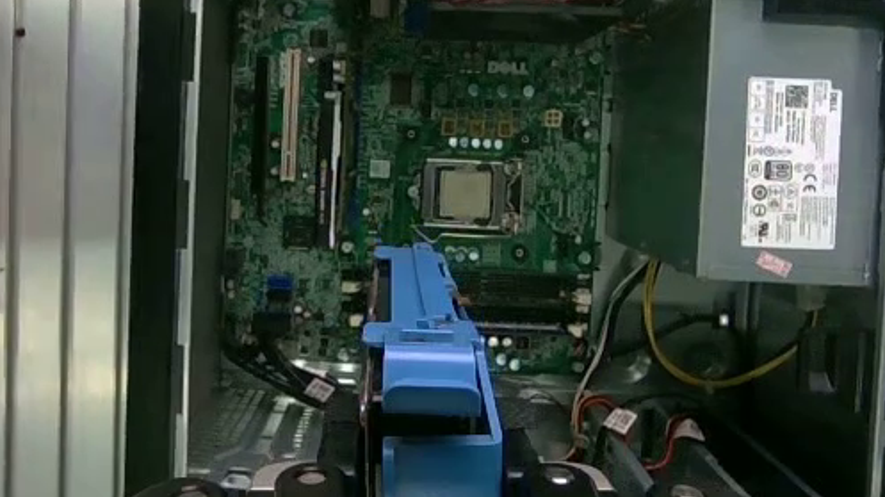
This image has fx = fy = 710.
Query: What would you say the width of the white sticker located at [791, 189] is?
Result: 1.7 inches
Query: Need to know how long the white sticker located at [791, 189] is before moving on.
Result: 3.1 inches
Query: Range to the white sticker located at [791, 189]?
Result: 12.7 inches
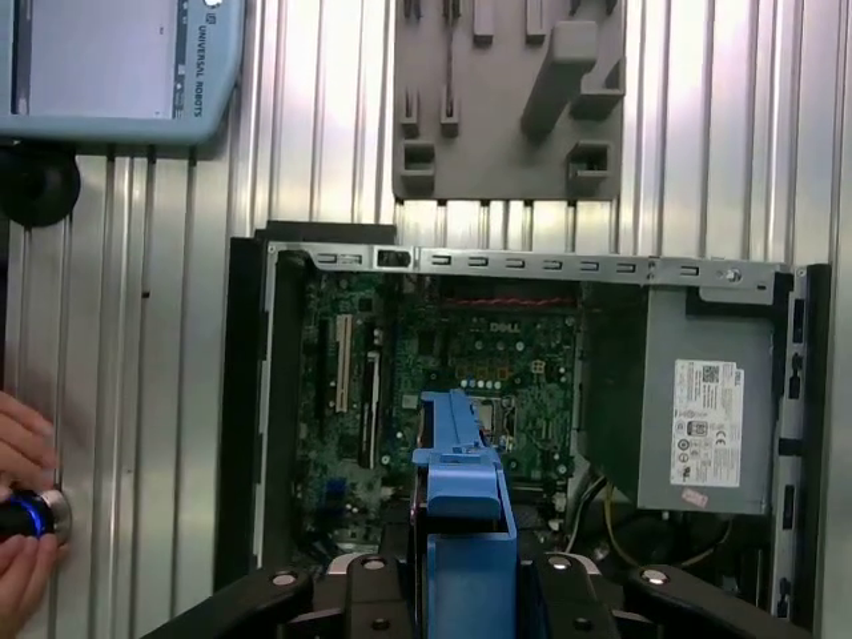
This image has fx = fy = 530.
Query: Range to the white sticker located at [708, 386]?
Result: 12.9 inches
